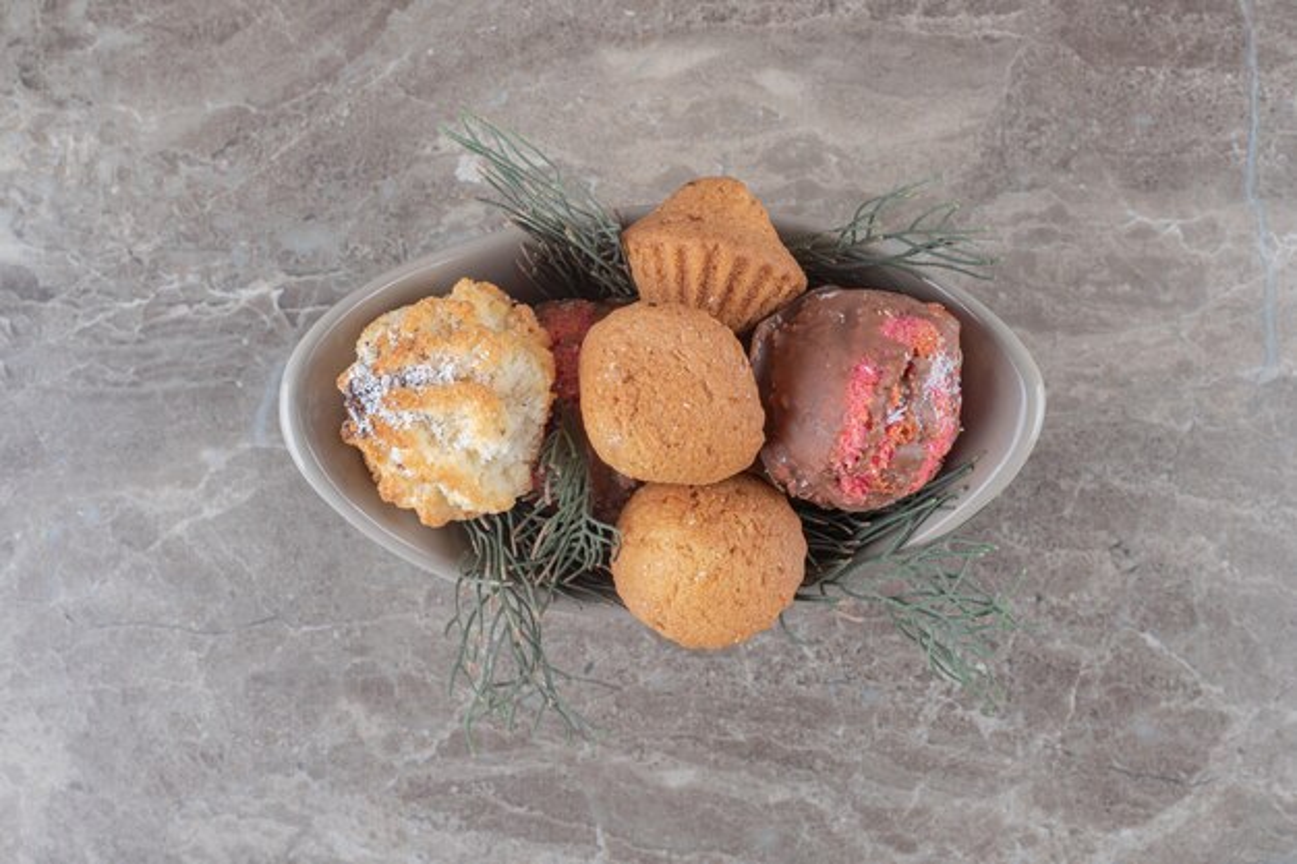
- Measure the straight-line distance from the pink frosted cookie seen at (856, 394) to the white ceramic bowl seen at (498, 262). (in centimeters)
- 12.4 cm
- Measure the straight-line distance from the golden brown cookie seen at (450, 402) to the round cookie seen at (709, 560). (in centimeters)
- 8.7 cm
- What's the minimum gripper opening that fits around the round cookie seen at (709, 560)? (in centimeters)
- 5.6 cm
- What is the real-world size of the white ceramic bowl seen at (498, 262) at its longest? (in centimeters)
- 22.9 cm
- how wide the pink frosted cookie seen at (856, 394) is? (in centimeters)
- 6.4 cm
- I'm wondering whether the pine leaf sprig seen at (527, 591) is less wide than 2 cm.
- No
